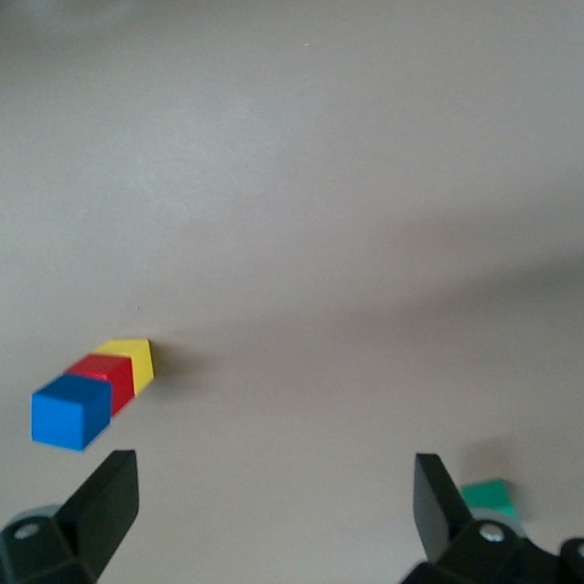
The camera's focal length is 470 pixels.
- Is the blue block at (69, 408) narrow enough for fingers limited to a 100 mm opening? Yes or no?
- yes
- Please say which way the deep red cube at (105, 368) must be moved horizontally for it to be centred in this photo.
- right
- What camera-frame translation would place the deep red cube at (105, 368) exactly where the blue block at (69, 408) is (left/right, up/down, forward/back)?
- 3 mm left, then 25 mm down, then 64 mm back
- Holding the camera still, in which sideways direction must the bright yellow cube at (123, 347) be moved to be centred in the image?
- right
